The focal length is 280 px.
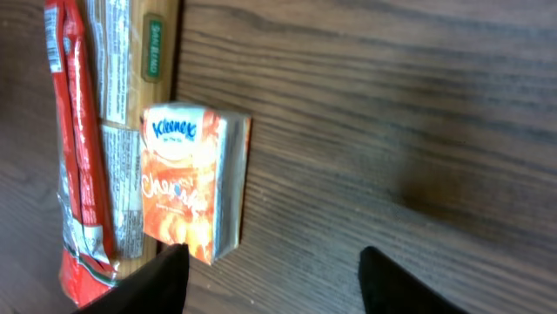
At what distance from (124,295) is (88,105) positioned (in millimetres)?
120

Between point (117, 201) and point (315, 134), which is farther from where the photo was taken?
point (117, 201)

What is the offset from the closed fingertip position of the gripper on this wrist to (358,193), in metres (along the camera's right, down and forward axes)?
(0.036, -0.018, 0.029)

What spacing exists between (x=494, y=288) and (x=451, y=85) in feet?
0.254

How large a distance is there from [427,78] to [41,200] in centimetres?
33.9

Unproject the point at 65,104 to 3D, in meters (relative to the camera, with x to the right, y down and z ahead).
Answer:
(-0.112, -0.027, 0.149)

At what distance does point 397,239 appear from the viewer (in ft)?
0.390

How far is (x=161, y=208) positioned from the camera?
0.485 feet

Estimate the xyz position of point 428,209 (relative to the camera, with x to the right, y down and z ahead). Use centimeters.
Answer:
(6.1, 2.1, 11.2)

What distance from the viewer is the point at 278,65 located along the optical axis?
0.437ft

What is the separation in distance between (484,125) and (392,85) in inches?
1.36

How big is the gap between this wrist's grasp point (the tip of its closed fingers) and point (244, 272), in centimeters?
7.6

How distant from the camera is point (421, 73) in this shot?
0.106 meters

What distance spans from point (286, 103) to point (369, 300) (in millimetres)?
87

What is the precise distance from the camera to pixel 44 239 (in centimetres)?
28.3

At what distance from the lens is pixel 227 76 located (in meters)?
0.148

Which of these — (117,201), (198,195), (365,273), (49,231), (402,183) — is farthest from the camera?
(49,231)

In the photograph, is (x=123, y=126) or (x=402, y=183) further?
(x=123, y=126)

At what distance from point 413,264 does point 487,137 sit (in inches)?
2.27

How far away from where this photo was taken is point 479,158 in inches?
3.98

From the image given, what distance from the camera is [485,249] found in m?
0.104

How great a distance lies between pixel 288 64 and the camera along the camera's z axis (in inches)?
5.15

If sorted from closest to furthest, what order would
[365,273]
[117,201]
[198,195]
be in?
1. [365,273]
2. [198,195]
3. [117,201]

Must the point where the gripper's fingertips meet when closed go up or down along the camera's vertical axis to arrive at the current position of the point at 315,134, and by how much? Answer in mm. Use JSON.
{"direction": "up", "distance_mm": 44}

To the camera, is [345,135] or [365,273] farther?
[345,135]

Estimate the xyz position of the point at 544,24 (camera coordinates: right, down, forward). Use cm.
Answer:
(8.5, -4.1, 8.9)

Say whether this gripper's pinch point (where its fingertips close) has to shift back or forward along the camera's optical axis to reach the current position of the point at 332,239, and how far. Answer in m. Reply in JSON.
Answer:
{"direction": "forward", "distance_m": 0.038}
